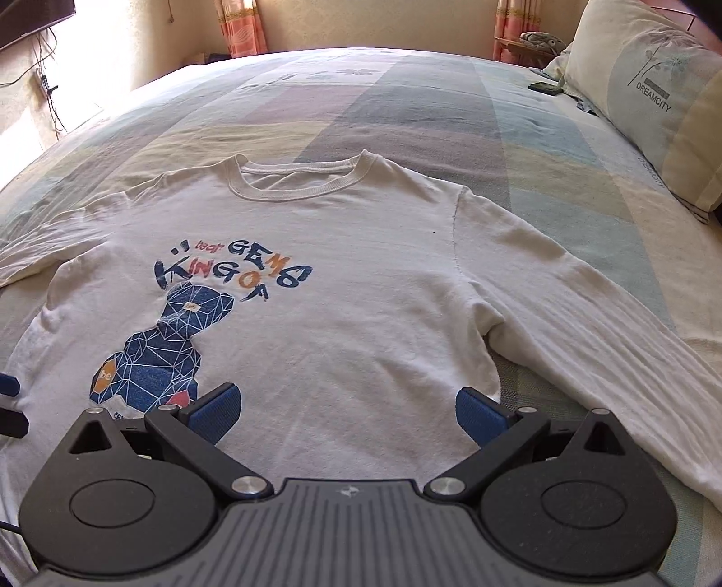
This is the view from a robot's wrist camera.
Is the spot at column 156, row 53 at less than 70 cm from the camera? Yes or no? No
